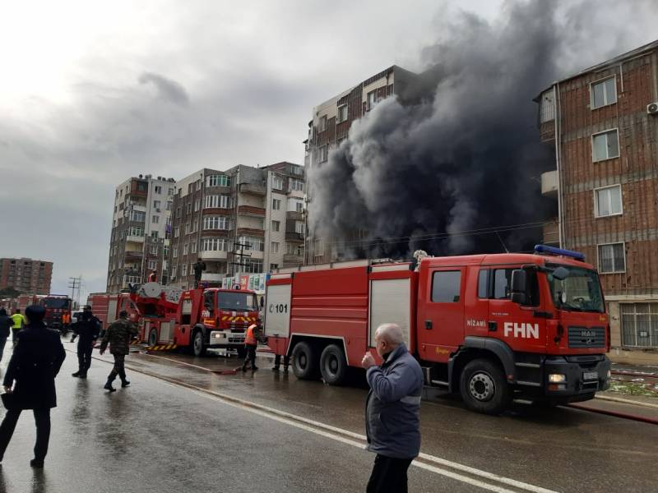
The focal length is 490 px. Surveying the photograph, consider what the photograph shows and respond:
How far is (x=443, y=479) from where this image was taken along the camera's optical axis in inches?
178

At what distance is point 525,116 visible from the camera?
27.3 metres

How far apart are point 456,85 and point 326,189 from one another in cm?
997

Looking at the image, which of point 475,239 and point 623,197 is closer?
point 623,197

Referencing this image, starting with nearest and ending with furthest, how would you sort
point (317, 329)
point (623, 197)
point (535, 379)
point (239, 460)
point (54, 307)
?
point (239, 460) → point (535, 379) → point (317, 329) → point (623, 197) → point (54, 307)

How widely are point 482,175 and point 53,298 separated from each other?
2832 centimetres

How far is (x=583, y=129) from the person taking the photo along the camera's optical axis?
22.4 metres

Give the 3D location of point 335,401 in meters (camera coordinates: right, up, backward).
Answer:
(0.11, -2.77, -8.70)

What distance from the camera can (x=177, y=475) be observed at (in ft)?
14.8

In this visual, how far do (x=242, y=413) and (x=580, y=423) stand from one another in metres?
5.18

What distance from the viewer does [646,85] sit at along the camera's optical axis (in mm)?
20438

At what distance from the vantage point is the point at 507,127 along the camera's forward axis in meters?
27.4

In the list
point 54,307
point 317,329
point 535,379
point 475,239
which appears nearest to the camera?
point 535,379

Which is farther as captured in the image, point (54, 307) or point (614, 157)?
point (54, 307)

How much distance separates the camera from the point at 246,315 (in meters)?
17.3

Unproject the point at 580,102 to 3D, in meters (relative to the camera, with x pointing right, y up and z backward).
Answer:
(11.69, 6.71, -22.64)

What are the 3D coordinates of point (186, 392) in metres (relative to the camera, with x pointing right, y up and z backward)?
(-2.70, -2.76, -9.20)

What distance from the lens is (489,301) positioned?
25.9 feet

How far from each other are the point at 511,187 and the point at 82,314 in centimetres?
2307

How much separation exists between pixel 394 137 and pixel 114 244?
62.0m

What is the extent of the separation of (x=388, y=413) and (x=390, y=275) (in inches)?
263

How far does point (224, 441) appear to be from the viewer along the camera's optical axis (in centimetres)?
572
